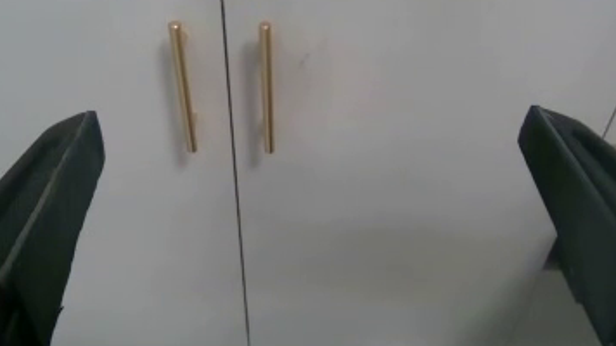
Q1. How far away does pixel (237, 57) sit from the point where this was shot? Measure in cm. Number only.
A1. 53

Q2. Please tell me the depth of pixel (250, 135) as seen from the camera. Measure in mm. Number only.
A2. 594

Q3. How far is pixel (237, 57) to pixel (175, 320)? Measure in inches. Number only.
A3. 18

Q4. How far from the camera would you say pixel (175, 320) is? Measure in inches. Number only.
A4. 32

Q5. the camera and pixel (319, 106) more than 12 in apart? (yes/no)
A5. yes

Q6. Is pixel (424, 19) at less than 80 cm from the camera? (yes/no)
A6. yes

